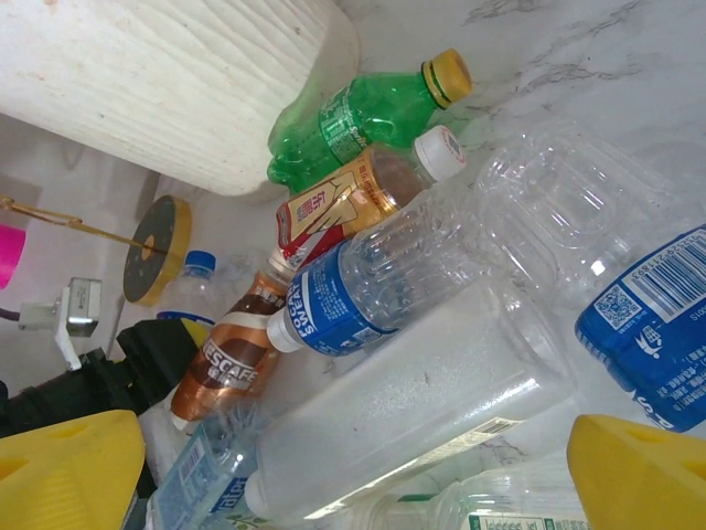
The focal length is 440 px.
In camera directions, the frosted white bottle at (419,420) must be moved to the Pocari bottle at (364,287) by 2cm to the left, 6cm up and 4cm forward.
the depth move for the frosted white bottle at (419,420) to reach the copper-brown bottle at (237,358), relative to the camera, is farther
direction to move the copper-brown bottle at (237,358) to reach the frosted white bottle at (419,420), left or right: right
